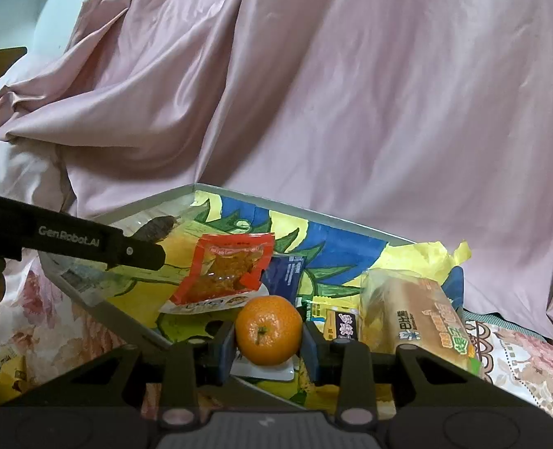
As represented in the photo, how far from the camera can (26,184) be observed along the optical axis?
306 millimetres

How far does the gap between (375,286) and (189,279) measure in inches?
5.87

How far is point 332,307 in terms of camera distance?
223 mm

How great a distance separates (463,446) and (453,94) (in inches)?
15.07

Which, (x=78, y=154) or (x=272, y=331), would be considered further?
(x=78, y=154)

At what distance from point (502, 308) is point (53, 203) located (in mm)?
680

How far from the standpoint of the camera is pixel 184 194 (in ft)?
1.328

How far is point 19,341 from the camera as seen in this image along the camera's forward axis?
22.0cm

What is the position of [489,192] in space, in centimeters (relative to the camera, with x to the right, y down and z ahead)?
(29.5, -5.2, 34.5)

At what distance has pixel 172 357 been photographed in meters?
0.081

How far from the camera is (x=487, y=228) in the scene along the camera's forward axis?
368 millimetres

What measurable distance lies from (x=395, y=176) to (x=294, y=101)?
19.0 centimetres

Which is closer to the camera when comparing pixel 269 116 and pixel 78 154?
pixel 78 154

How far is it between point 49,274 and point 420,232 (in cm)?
45.4

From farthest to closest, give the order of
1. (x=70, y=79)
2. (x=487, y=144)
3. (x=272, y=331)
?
1. (x=70, y=79)
2. (x=487, y=144)
3. (x=272, y=331)

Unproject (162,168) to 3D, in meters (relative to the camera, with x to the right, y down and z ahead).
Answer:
(-0.168, -0.086, 0.426)

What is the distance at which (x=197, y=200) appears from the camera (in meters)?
0.418

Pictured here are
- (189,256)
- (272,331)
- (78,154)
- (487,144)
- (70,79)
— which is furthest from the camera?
(70,79)

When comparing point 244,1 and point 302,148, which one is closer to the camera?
point 244,1

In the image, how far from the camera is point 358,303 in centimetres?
24.8

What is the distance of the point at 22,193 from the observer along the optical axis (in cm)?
30.4

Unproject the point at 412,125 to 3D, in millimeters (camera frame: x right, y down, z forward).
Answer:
(172, -130, 346)

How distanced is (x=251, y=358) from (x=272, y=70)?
39.8cm
